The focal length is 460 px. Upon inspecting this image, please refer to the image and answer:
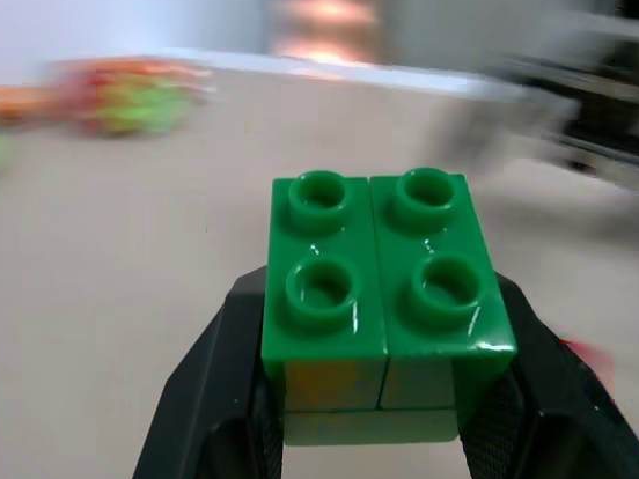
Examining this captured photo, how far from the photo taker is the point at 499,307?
0.217 ft

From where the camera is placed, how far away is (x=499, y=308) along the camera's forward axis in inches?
2.60

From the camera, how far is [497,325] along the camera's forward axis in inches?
2.53

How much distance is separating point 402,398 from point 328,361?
0.056 feet

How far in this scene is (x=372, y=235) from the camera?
74 mm

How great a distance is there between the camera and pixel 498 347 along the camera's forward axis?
6.2 centimetres

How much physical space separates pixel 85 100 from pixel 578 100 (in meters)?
0.489

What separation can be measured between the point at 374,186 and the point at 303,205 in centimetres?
1.5

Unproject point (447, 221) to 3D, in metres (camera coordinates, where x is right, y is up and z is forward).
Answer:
(0.021, 0.003, 0.074)

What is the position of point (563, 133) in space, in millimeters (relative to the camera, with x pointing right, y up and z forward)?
(118, 51, 221)

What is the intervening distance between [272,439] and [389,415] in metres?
0.020

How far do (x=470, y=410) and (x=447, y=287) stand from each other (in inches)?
0.88

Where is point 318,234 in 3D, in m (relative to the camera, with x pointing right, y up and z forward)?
(0.000, 0.001, 0.074)

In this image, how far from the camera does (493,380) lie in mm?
67

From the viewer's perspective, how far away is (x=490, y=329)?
0.209 feet

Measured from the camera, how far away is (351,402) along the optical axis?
7.2 cm

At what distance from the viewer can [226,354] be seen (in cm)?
6.5
